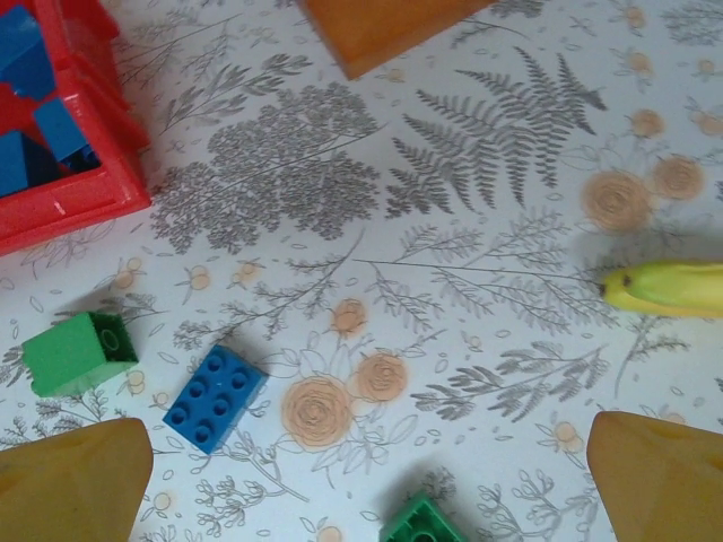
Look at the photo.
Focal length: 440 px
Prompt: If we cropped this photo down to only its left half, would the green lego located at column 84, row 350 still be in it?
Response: Yes.

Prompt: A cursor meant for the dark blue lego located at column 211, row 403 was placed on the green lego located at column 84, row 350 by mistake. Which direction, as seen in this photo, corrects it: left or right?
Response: Right.

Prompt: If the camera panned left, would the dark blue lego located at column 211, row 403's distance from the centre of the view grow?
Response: No.

